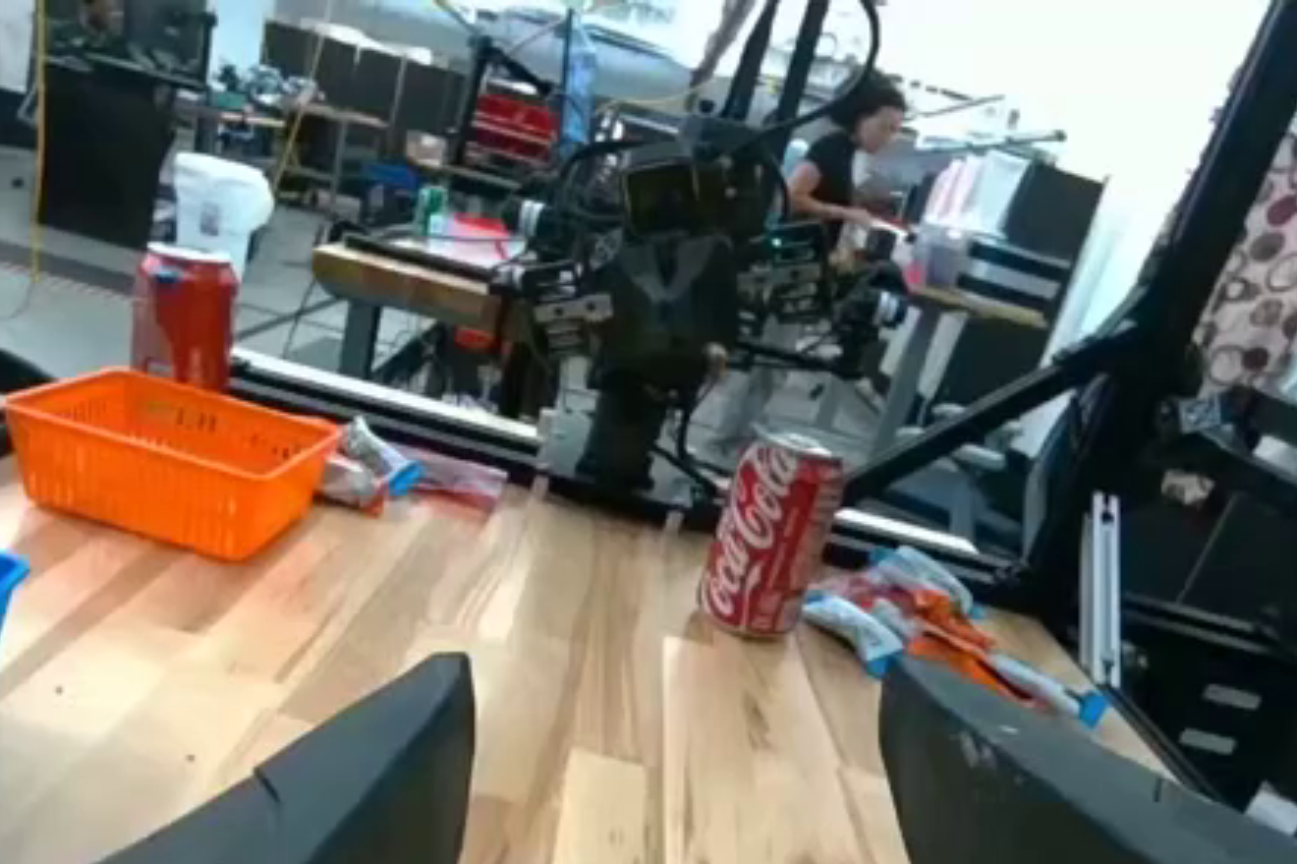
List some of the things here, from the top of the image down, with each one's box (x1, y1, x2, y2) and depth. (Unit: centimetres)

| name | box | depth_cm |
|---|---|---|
| white bucket | [174, 153, 274, 280] | 506.0 |
| red coca-cola can | [133, 245, 239, 392] | 63.5 |
| orange plastic basket | [3, 369, 339, 560] | 49.2 |
| snack wrapper | [339, 416, 424, 498] | 66.7 |
| red coca-cola can | [696, 433, 843, 637] | 55.9 |
| snack wrapper | [407, 448, 507, 513] | 71.1 |
| snack wrapper | [315, 451, 386, 516] | 62.9 |
| snack wrapper | [802, 593, 905, 678] | 60.9 |

